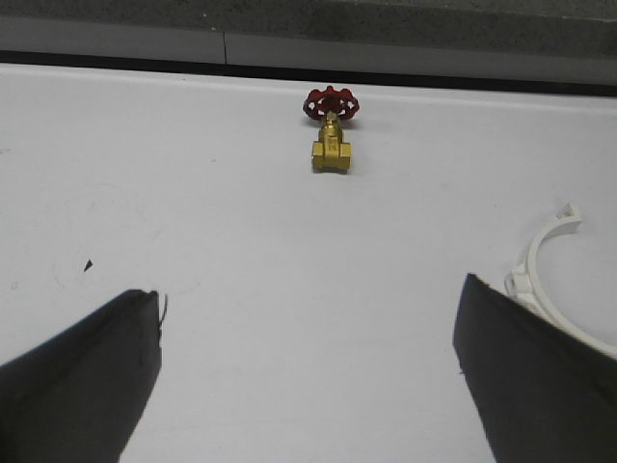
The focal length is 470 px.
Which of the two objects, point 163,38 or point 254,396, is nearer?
point 254,396

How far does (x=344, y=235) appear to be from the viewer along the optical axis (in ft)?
1.292

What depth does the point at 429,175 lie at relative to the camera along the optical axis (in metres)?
0.438

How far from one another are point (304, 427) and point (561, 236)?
0.878ft

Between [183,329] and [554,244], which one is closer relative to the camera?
[183,329]

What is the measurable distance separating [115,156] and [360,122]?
232 millimetres

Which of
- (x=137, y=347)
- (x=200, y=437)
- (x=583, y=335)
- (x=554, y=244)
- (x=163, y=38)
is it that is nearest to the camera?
(x=137, y=347)

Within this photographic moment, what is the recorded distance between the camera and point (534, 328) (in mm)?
85

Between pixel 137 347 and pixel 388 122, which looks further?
pixel 388 122

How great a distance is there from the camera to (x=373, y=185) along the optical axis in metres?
0.427

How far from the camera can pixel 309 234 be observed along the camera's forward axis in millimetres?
392

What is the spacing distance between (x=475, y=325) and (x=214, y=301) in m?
0.275

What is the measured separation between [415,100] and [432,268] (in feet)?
0.644

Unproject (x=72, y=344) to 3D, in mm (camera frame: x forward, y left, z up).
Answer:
(79, 39, -22)

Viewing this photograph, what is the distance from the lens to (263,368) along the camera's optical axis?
32.7 centimetres

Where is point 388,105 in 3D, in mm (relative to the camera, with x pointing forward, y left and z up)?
(487, -82, 107)

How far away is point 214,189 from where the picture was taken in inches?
16.21

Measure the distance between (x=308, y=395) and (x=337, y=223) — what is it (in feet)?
0.467

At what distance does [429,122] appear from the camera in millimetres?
476

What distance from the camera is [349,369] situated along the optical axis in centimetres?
33.0

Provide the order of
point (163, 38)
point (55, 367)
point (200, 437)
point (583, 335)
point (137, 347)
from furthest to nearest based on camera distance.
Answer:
point (163, 38)
point (583, 335)
point (200, 437)
point (137, 347)
point (55, 367)

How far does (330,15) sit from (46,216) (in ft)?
0.981

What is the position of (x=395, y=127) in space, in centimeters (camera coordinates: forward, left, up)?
(47.0, -8.6, 8.2)
